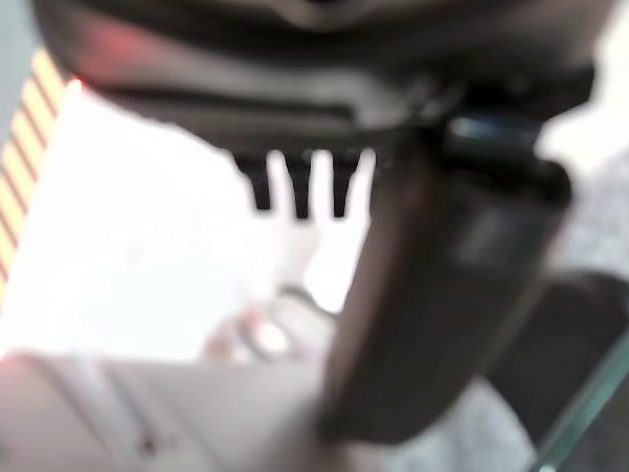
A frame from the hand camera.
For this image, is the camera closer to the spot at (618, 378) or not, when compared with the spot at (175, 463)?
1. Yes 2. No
2
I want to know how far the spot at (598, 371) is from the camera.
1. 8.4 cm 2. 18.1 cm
2
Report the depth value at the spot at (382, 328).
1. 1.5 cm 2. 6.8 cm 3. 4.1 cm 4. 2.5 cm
2
